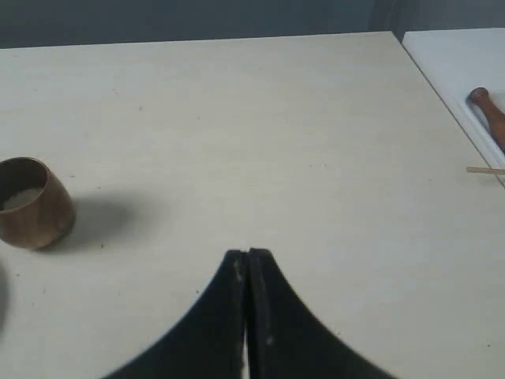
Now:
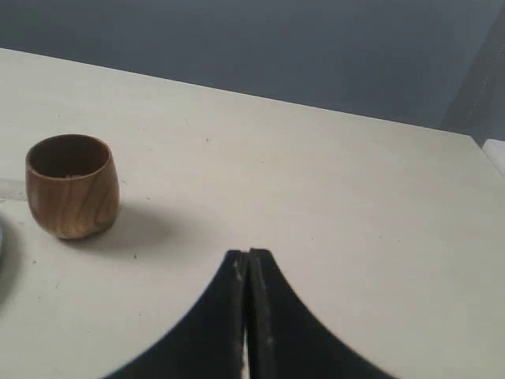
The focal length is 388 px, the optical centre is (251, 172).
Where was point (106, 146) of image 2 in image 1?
[42, 164]
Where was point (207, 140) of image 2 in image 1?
[141, 107]
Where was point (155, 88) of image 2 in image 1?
[74, 59]
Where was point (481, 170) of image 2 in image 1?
[401, 68]
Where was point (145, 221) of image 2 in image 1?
[102, 210]
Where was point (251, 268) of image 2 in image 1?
on the gripper
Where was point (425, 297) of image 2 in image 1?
[350, 212]
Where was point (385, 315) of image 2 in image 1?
[318, 237]
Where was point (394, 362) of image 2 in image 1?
[327, 274]
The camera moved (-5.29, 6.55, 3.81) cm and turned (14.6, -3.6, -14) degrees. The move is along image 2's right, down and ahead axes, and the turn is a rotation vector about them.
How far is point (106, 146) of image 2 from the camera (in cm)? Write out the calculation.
Match in image 1: (42, 164)
Lens distortion: small
Without the rotation = (42, 164) rotated by (-14.6, 3.6, 14) degrees = (66, 215)
Disparity in y = 215 - 146 = 69 px
Pixels from centre = 215 - 172 = 43 px
Depth = (focal length · move down - pixels from centre · move ahead) / disparity = (388 · 6.55 - 43 · 3.81) / 69 = (2541.4 - 163.83) / 69 = 2377.57 / 69 = 34.5 cm
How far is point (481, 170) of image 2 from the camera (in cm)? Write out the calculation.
Match in image 1: (401, 68)
Lens distortion: small
Without the rotation = (401, 68) rotated by (-14.6, 3.6, 14) degrees = (435, 209)
Disparity in x = 435 - 481 = -46 px
Pixels from centre = 435 - 251 = 184 px
Depth = (focal length · move right - pixels from centre · move ahead) / disparity = (388 · (-5.29) - 184 · 3.81) / (-46) = (-2052.52 - 701.04) / (-46) = -2753.56 / (-46) = 59.9 cm
